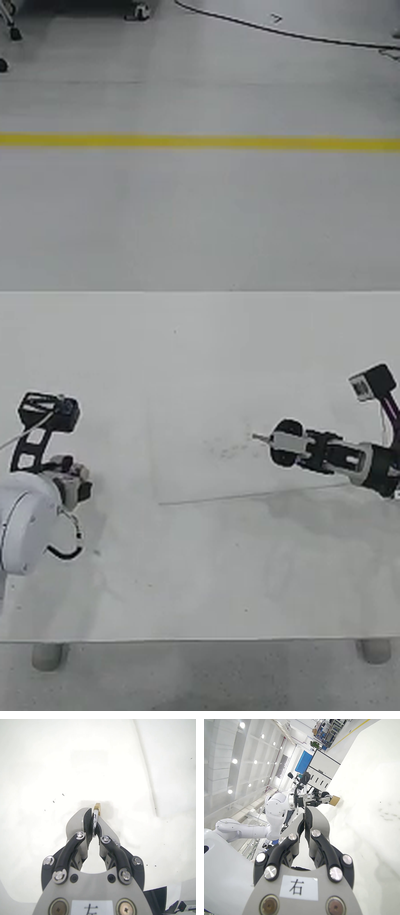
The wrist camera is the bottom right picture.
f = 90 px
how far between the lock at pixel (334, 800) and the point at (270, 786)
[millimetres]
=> 6095 millimetres.
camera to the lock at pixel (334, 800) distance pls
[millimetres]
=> 384 millimetres.
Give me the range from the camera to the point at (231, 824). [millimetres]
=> 475 millimetres.
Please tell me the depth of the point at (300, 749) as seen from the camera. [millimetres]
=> 5198 millimetres.
